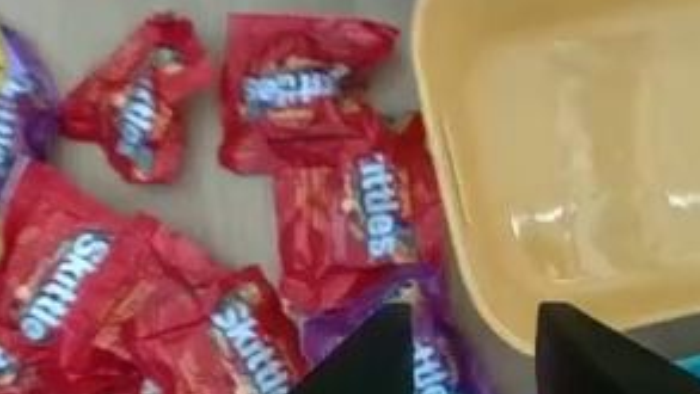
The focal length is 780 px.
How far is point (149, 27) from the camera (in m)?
0.332
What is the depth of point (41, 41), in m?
0.356
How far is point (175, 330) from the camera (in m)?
0.302
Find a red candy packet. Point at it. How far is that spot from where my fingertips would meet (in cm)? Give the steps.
Where the fingertips would meet: pixel (482, 329), depth ≈ 10.9 cm
Red candy packet: pixel (297, 113), depth ≈ 32.0 cm
Forward = object depth - fingertip depth = 32.0 - 10.9 = 21.1 cm
Right of the fingertips ≈ -5.6 cm
Down from the fingertips ≈ -5.3 cm
Distance = √(forward² + right² + down²) = √(21.1² + (-5.6)² + (-5.3)²) = 22.5 cm
